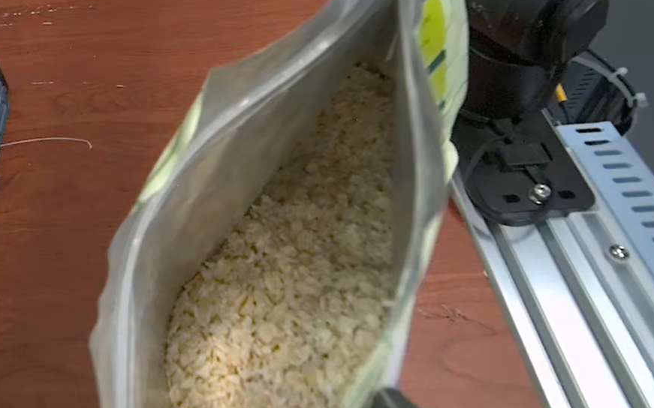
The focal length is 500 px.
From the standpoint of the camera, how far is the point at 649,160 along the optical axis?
44.8 cm

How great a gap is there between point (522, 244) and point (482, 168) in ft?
0.175

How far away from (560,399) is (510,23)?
200 mm

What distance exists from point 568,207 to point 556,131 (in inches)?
2.78

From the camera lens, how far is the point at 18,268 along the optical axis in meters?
0.326

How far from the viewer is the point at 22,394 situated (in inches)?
11.35

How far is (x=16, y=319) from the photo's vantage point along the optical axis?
0.309 m

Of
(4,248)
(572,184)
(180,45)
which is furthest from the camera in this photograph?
(180,45)

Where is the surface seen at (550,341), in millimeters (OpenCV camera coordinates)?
(120, 70, 366)

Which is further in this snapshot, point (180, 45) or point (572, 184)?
point (180, 45)

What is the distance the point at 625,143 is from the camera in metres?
0.452

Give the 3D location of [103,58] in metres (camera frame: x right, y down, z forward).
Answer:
(-0.214, -0.132, 0.450)

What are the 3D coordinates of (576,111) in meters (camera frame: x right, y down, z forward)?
(0.182, -0.073, 0.469)

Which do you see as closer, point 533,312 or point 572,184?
point 533,312

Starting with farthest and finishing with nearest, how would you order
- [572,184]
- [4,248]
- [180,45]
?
[180,45], [572,184], [4,248]

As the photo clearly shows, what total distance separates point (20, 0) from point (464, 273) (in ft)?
1.675

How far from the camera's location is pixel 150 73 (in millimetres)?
445

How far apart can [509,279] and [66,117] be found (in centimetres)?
35.1

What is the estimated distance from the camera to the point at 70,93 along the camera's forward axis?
0.419 meters

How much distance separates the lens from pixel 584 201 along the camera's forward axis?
40.9 cm

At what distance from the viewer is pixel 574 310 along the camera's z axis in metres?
0.381

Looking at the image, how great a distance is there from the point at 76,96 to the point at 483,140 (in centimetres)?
33.5

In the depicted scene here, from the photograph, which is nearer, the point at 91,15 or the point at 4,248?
the point at 4,248
